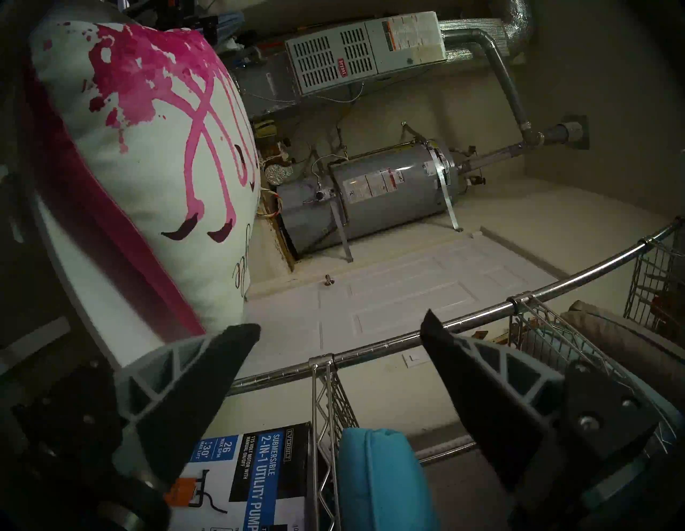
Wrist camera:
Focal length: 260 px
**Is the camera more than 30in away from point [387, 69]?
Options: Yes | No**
Yes

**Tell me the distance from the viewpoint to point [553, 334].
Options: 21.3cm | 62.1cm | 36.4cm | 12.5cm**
36.4cm

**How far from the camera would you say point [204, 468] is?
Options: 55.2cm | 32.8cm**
32.8cm

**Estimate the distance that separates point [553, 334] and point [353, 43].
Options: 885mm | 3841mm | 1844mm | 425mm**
1844mm

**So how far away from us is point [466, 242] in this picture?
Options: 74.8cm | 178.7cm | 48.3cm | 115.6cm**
178.7cm

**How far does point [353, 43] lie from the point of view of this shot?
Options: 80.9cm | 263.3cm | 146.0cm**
146.0cm

